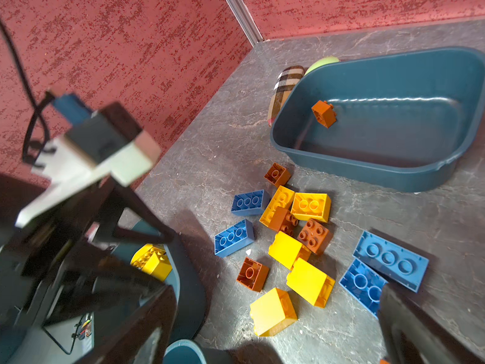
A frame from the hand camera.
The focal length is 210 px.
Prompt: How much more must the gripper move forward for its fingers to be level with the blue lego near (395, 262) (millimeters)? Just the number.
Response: 91

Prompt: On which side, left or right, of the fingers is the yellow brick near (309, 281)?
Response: right

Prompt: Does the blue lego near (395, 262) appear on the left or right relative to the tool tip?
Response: right

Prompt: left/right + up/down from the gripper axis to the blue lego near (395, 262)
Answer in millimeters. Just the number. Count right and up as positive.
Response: 128, -80

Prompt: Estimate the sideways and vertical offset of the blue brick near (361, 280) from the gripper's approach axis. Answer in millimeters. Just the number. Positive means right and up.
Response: 93, -98

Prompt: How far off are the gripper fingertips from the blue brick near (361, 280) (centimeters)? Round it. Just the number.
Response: 16

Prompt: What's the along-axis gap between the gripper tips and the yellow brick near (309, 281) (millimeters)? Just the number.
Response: 92

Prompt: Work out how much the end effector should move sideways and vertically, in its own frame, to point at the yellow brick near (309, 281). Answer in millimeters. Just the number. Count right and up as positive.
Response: 41, -107

